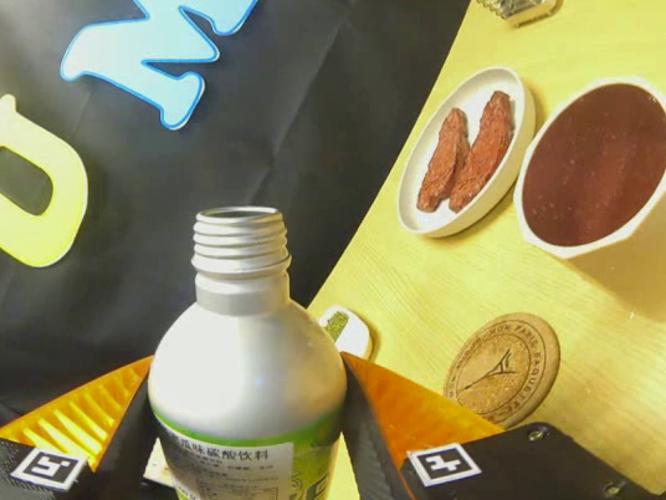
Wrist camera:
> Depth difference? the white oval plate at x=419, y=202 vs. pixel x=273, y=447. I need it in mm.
318 mm.
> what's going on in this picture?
a gripper with orange and black fingers is at a silver and green bottle with no cap, next to a light wooden table with a plate of reddish-brown strips, a white container with a dark red surface and a cork coaster.
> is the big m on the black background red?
no, it's light blue.
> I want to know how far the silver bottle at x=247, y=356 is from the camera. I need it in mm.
106 mm.
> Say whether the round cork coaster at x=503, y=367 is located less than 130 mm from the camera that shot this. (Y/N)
N.
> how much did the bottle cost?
i can't tell the price from the photo.
